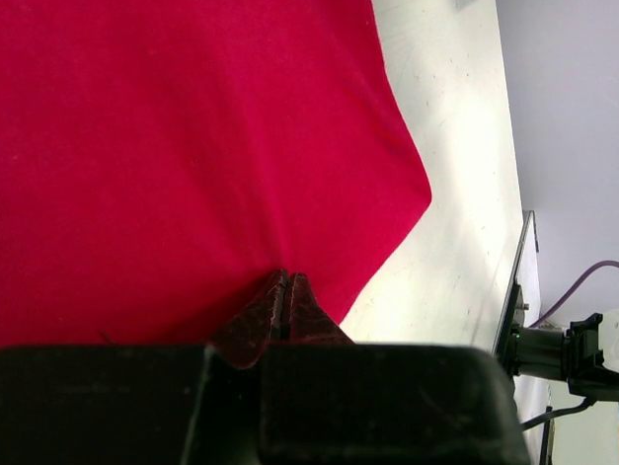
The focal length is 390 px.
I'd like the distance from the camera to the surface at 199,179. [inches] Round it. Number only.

5

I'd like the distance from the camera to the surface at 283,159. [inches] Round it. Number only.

6

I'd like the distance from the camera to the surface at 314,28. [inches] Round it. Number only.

7

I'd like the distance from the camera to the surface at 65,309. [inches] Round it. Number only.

4

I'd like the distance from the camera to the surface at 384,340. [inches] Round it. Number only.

9

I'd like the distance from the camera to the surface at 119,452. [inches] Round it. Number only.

1

